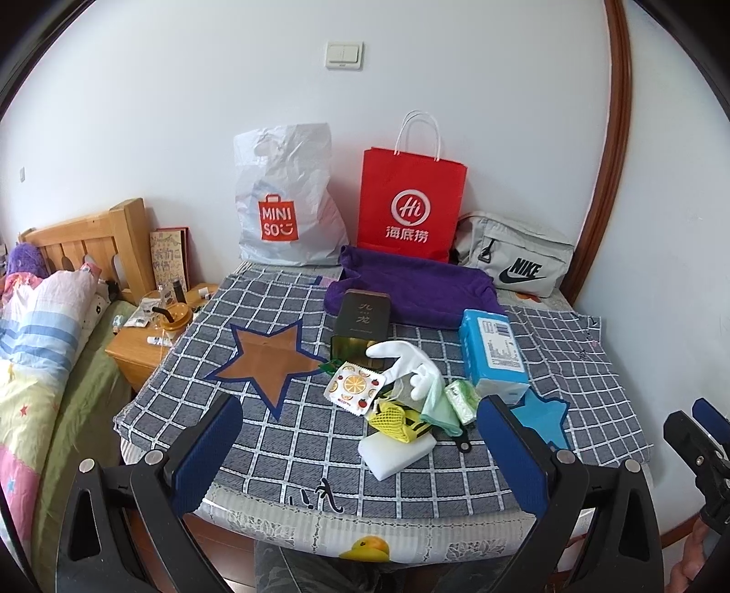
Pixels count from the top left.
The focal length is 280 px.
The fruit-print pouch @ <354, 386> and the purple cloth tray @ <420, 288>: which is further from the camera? The purple cloth tray is farther.
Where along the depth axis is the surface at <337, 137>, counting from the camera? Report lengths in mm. Estimated at 594 mm.
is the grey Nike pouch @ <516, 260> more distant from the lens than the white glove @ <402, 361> Yep.
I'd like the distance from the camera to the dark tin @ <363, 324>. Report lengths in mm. Depth: 405 mm.
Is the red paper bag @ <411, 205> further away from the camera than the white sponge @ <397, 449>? Yep.
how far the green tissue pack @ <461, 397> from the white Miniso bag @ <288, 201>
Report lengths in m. It comes to 0.455 m.
